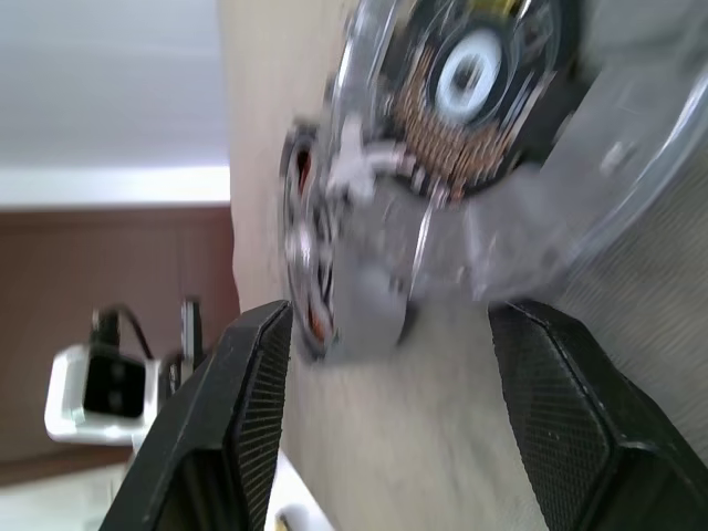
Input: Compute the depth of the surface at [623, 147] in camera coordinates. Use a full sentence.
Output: The camera is separated from the surface at [623, 147] by 6.6 cm.
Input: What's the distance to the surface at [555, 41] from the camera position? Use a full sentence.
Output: From the look of it, the surface at [555, 41] is 7.6 cm from the camera.
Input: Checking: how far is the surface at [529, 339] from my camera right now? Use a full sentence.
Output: From the look of it, the surface at [529, 339] is 7.8 cm from the camera.
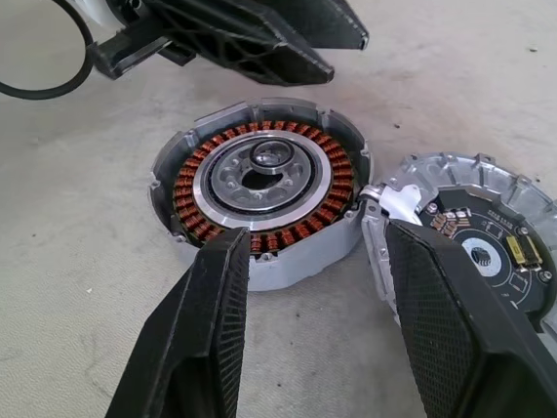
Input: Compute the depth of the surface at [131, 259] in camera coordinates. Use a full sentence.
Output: The camera is separated from the surface at [131, 259] by 17.8 cm.
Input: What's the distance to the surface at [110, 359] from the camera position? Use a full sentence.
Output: From the look of it, the surface at [110, 359] is 14.9 cm from the camera.
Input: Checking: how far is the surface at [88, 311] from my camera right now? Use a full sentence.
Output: From the look of it, the surface at [88, 311] is 16.4 cm from the camera.
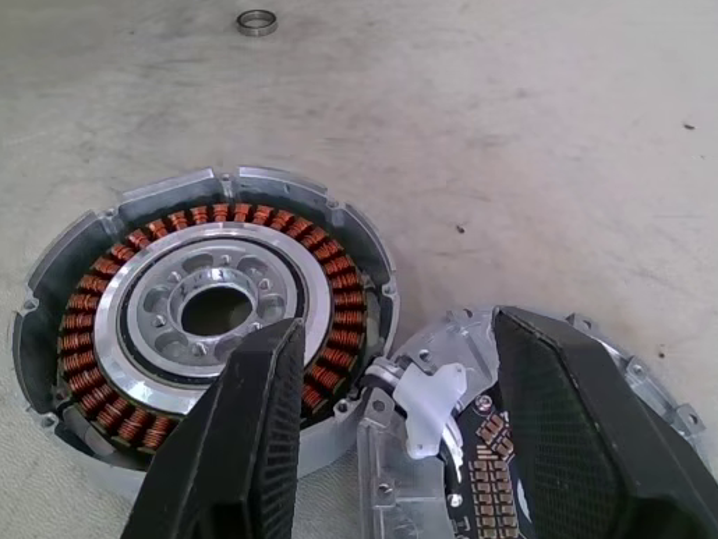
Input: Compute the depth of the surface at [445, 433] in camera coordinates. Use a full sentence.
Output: The camera is separated from the surface at [445, 433] by 11.7 cm.
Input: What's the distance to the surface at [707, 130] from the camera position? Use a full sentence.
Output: From the look of it, the surface at [707, 130] is 23.4 cm from the camera.
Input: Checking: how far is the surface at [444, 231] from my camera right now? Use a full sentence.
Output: From the look of it, the surface at [444, 231] is 19.6 cm from the camera.
